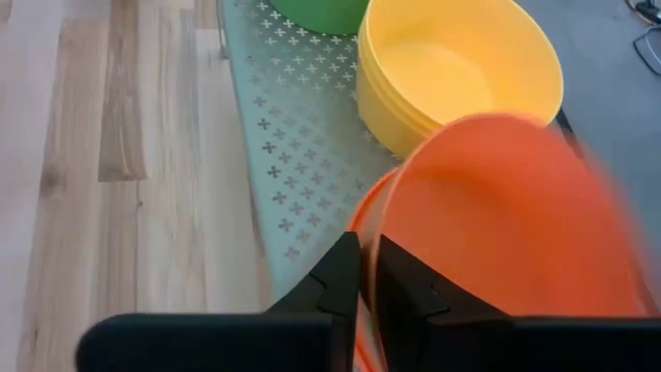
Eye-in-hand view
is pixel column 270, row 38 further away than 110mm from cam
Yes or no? yes
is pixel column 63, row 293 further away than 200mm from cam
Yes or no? yes
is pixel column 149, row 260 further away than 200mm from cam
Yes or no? yes
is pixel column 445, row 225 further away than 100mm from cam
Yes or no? yes
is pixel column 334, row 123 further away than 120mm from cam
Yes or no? yes
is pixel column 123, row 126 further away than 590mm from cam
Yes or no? no
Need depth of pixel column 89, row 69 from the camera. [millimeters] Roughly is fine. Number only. 330
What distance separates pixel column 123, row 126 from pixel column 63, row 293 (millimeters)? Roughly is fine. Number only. 154
